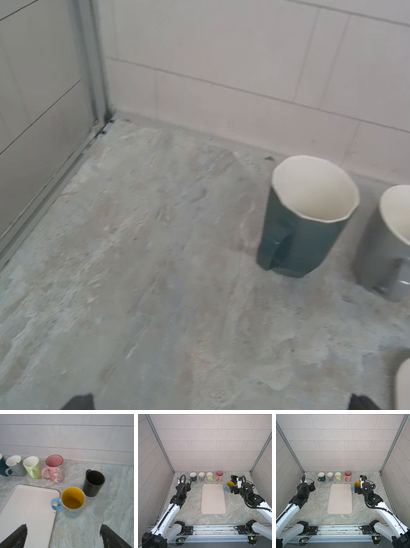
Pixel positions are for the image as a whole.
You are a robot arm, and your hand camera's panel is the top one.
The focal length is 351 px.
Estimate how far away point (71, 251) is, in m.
0.402
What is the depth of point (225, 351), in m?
0.348
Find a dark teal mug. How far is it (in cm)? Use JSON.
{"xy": [294, 245], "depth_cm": 35.0}
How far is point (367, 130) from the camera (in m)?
0.509
